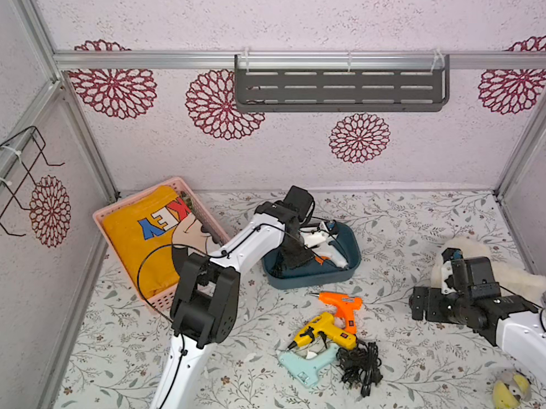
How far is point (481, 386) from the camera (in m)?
0.878
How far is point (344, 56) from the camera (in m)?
0.941
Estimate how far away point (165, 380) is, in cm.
65.6
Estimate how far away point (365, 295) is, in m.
1.024
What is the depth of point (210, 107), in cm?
107.0
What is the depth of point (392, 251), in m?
1.107
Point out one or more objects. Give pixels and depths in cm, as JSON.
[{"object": "mint green hot glue gun", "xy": [305, 369], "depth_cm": 87.8}, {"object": "orange hot glue gun", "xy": [345, 305], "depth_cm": 97.9}, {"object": "yellow hot glue gun", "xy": [323, 325], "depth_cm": 94.0}, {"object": "black bundled power cords", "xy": [360, 366], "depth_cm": 87.4}]
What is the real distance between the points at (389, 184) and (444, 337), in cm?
51.7
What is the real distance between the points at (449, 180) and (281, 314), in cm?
68.4
